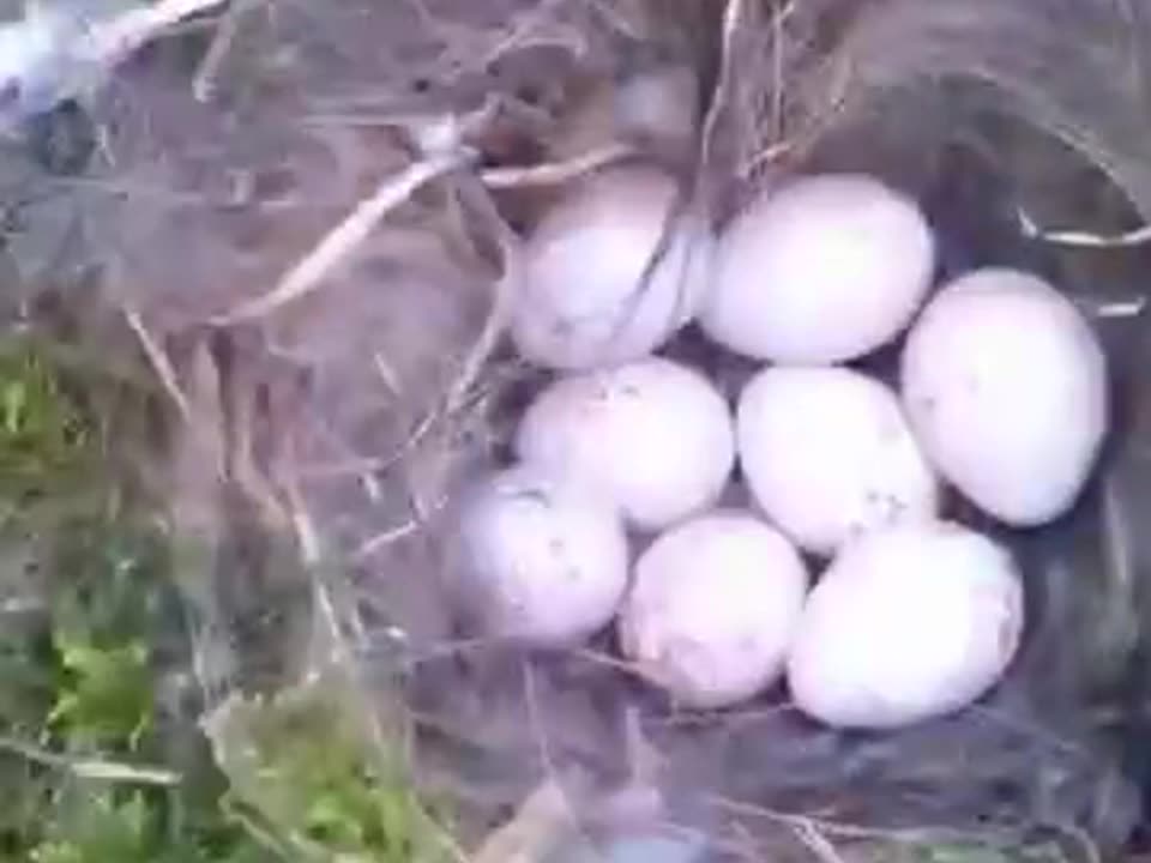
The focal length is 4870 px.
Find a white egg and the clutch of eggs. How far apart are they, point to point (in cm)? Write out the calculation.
White egg: pixel (1008, 394), depth ≈ 29.5 cm
Clutch of eggs: pixel (784, 444), depth ≈ 30.1 cm
Gap across the image ≈ 1.4 cm
Depth gap = 30.1 − 29.5 = 0.6 cm
Straight-line distance = √(gap across the image² + depth gap²) = √(1.4² + 0.6²) = 1.5 cm
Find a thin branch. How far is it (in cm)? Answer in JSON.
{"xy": [345, 239], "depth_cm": 28.8}
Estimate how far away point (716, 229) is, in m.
0.302
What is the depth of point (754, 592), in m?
0.298
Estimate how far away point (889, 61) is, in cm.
29.9
